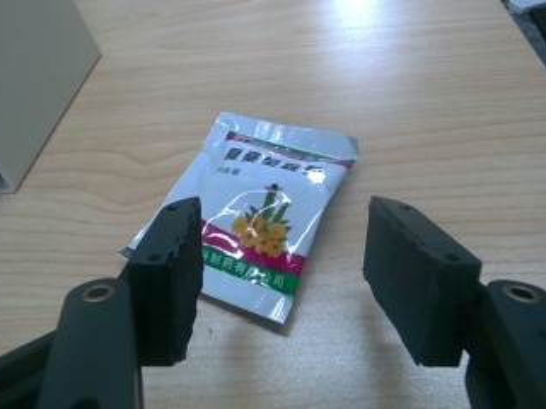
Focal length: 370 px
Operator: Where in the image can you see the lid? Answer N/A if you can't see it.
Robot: N/A
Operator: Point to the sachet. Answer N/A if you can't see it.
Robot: column 268, row 212
